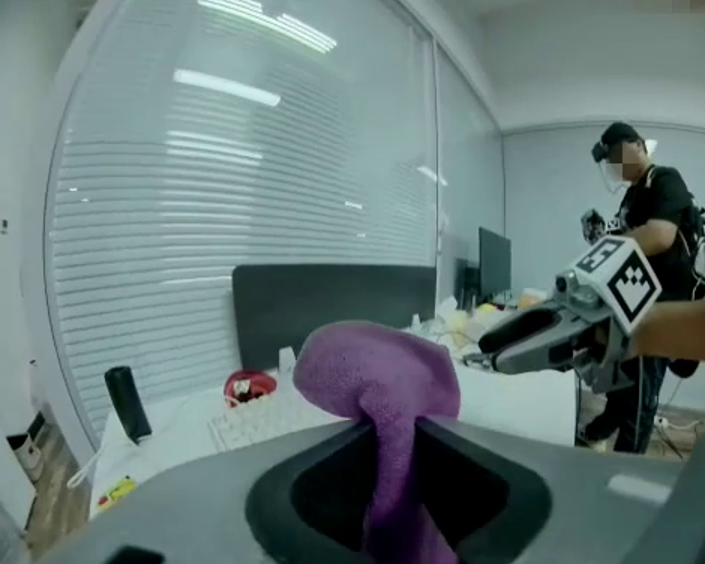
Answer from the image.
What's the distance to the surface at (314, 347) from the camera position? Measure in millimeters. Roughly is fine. ~128 millimeters.
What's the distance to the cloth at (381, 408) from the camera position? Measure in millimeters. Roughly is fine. ~96 millimeters.
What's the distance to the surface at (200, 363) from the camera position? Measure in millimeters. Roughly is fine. ~442 millimeters.
